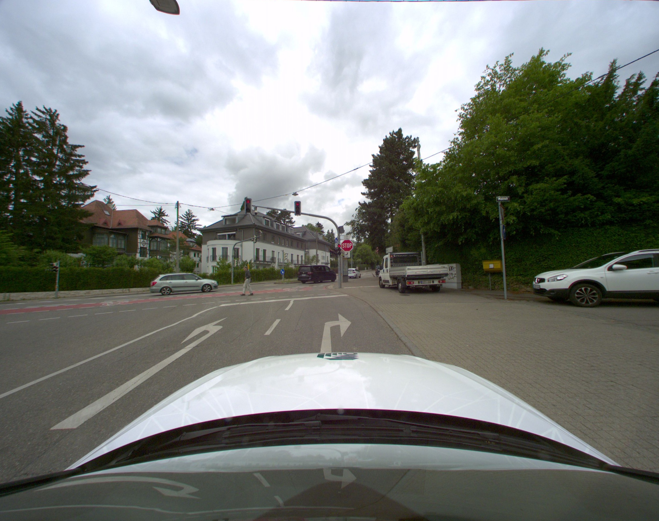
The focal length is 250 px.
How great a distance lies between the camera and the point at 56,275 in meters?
23.5

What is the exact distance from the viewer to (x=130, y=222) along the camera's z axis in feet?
159

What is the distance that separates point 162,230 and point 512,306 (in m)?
62.5

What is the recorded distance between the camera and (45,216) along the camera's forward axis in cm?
3012

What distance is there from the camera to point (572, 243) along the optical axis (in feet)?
32.5

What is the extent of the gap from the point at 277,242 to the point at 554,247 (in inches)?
1815

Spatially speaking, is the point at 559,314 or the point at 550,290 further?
the point at 550,290

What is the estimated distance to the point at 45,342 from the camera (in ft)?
18.5

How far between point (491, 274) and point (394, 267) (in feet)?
15.7

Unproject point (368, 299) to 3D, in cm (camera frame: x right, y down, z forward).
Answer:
(146, 169, 1054)

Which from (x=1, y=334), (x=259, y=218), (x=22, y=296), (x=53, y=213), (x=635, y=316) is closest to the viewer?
(x=635, y=316)

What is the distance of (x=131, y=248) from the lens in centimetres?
4765

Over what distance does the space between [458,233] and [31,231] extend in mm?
45701

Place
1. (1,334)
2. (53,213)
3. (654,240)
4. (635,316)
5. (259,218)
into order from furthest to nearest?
(259,218) → (53,213) → (654,240) → (1,334) → (635,316)

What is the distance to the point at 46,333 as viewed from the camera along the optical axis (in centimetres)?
648

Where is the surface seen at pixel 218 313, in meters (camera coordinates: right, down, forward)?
(-3.85, 1.77, 8.17)

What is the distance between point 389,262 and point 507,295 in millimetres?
6132

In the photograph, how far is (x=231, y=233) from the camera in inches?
1791

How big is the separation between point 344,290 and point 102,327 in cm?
1117

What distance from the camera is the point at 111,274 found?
25.7 m

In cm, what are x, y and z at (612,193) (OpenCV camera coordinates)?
(1002, -233, 888)

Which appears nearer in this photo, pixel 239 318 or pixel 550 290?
pixel 239 318

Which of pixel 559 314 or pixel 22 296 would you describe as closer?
pixel 559 314
